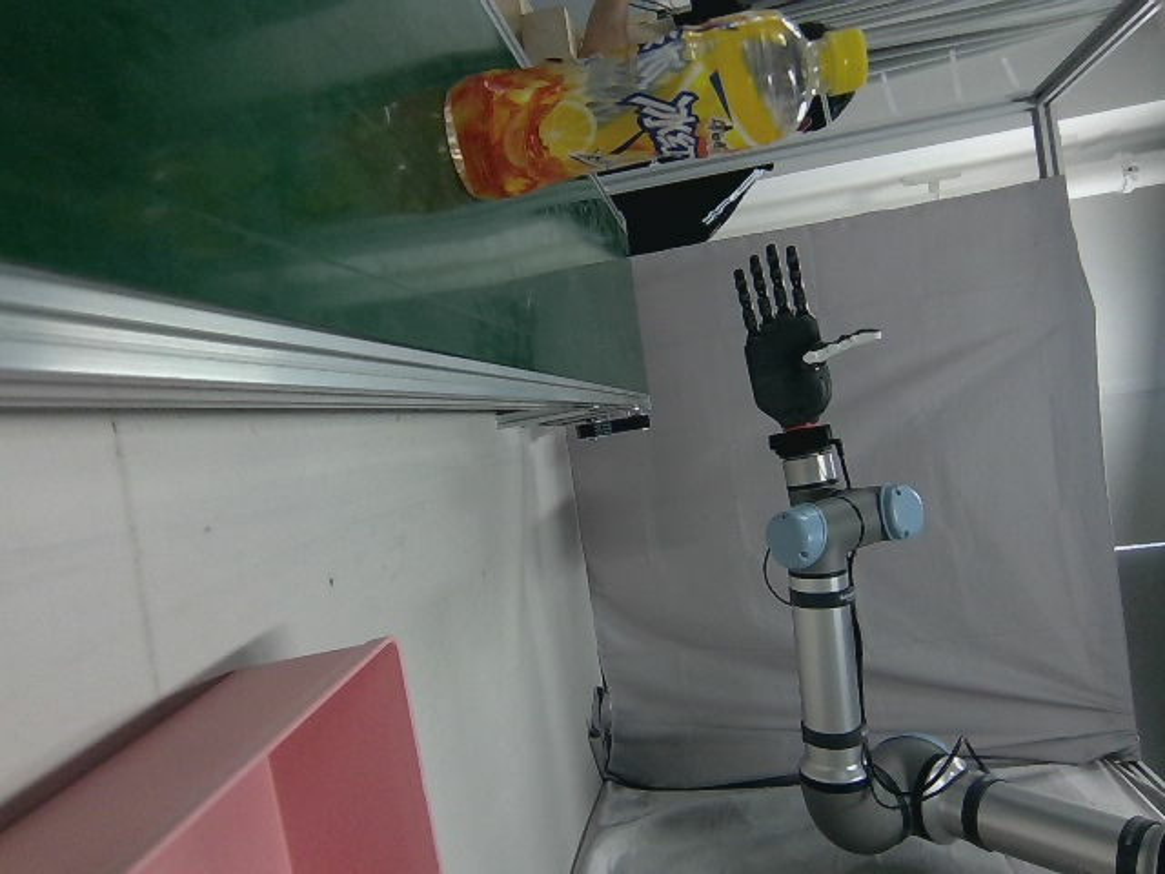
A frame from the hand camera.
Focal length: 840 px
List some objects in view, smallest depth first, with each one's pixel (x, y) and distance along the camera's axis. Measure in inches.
- yellow beverage bottle: [745, 81]; 17.2 in
- pink box: [306, 765]; 21.5 in

